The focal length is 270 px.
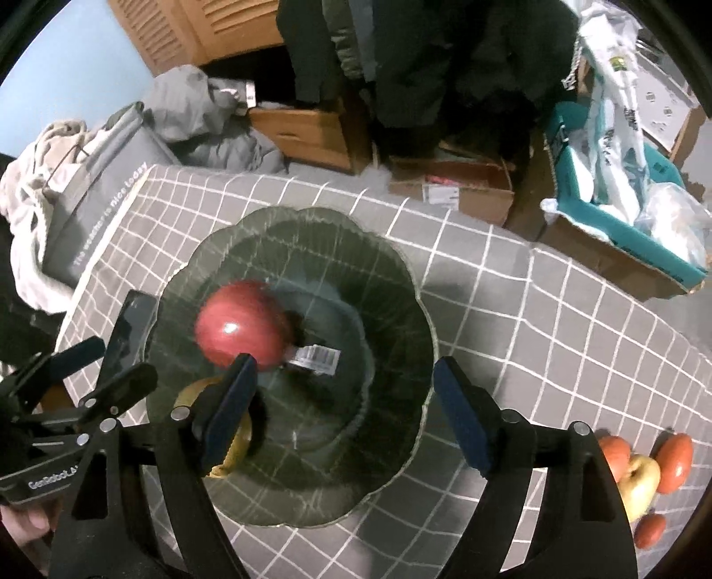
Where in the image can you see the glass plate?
[392,285]

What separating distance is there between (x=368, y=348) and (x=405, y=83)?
0.345 metres

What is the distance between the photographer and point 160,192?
0.339 m

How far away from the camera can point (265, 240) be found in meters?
0.263

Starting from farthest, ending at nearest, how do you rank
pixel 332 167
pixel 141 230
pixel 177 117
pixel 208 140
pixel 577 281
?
pixel 332 167
pixel 208 140
pixel 177 117
pixel 141 230
pixel 577 281

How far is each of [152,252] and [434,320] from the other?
35.7 centimetres

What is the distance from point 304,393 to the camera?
8.03 inches

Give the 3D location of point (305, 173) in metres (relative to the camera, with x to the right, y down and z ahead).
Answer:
(-0.123, -0.357, 0.798)

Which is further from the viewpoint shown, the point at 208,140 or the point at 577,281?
the point at 208,140

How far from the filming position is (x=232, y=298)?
18.2 cm

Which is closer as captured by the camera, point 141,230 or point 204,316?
point 204,316

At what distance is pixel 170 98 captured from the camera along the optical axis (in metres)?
0.448

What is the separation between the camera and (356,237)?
0.226 meters

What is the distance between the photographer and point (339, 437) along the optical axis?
18.4cm

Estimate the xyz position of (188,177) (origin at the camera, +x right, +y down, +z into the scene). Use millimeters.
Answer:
(-219, -156, 319)

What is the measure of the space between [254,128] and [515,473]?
92.2 centimetres

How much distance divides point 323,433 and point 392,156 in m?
0.623

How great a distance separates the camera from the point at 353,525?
0.145 metres
